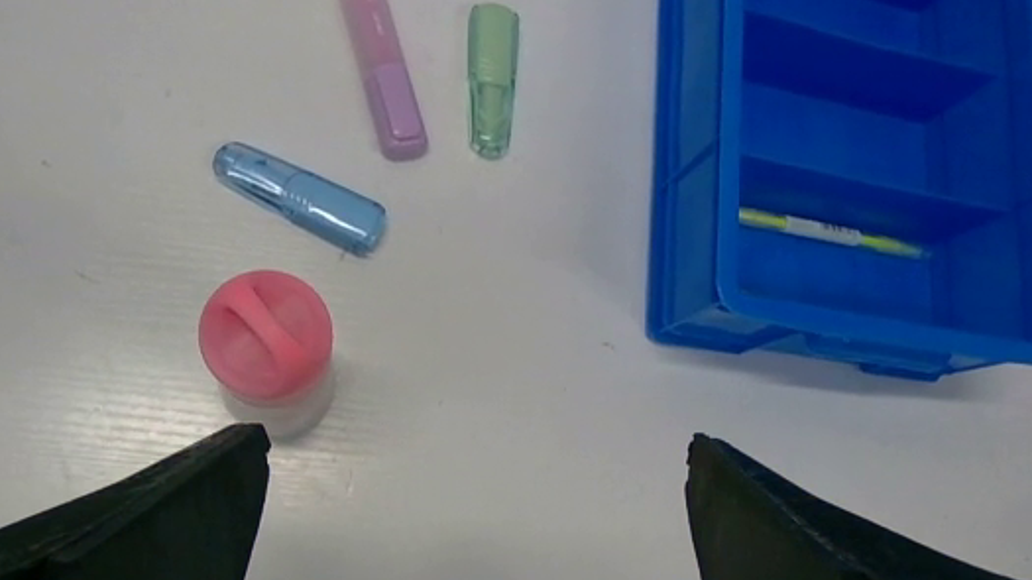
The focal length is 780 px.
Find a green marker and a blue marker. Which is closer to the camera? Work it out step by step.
Green marker: pixel (492, 81), depth: about 40.7 cm
Blue marker: pixel (297, 197), depth: about 36.5 cm
Comparison: 36.5 < 40.7
Answer: blue marker
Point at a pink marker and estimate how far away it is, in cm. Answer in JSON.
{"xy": [378, 50], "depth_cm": 39.2}
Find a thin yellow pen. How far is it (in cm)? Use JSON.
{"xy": [828, 232], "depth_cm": 44.1}
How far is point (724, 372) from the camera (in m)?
0.420
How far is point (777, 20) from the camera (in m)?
0.400
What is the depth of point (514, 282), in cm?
39.9
